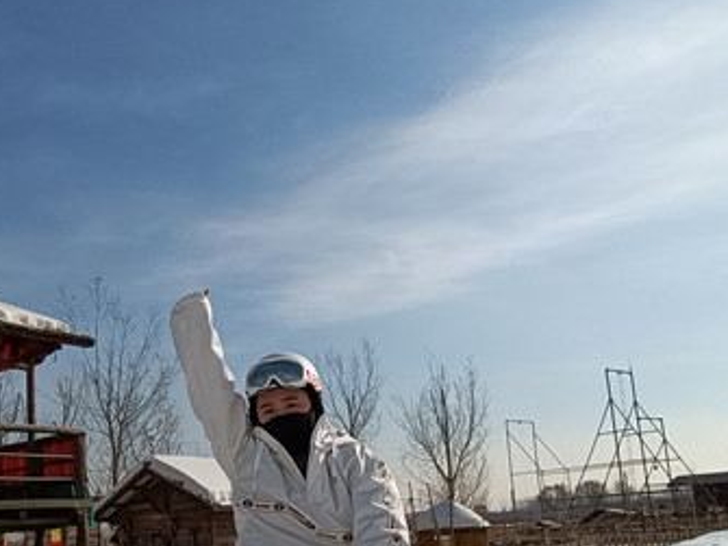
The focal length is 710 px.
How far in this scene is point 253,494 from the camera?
2.93 metres

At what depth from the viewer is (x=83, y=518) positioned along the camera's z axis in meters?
9.26

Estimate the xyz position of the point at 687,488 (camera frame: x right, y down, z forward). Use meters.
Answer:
(14.45, 10.21, 33.64)

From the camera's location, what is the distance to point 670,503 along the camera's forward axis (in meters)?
28.9

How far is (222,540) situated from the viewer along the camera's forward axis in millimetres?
14339

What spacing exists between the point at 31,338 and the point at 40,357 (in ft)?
2.68

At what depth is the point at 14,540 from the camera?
3342 cm

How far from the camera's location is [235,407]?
10.4ft

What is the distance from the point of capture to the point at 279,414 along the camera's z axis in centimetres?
318

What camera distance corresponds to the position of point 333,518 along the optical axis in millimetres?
2871

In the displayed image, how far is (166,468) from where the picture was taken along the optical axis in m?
14.9

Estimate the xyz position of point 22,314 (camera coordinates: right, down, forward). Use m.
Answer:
(-4.68, 0.60, 9.21)

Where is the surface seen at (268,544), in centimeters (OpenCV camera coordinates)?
(-42, 118, 287)
